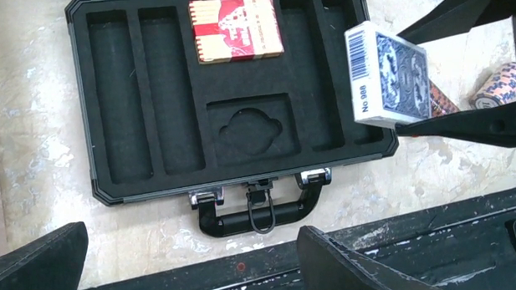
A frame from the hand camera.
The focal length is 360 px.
[request] What is the separation between the fingertips and the black case located at x=198, y=127, in millimeters? Digits only.
[reply] 226
